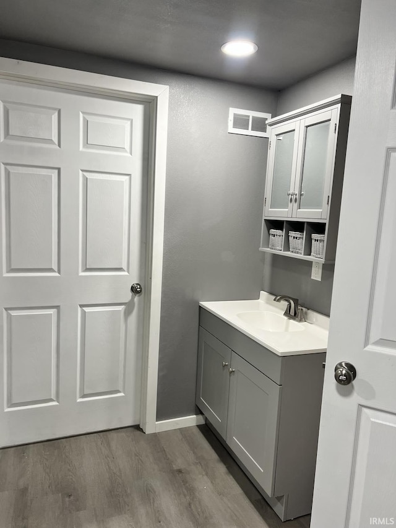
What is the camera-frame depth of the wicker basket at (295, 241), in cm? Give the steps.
Edges: (296, 231), (295, 253)
Real size across the line of sight ≈ 12.2 cm
Size in pixels = √((296 − 295)² + (253 − 231)²) = 22 px
Focal length ≈ 410 px
Distance = focal length × real size / size in pixels = 410 × 12.2 / 22 = 227.4 cm
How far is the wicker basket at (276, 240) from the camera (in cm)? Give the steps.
Edges: (276, 229), (276, 250)
Real size across the line of sight ≈ 12.8 cm
Size in pixels = 250 − 229 = 21 px
Distance = focal length × real size / size in pixels = 410 × 12.8 / 21 = 249.9 cm
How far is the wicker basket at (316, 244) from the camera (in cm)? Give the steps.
Edges: (318, 234), (316, 257)
Real size across the line of sight ≈ 12.2 cm
Size in pixels = √((318 − 316)² + (257 − 234)²) = 23 px
Distance = focal length × real size / size in pixels = 410 × 12.2 / 23 = 217.5 cm
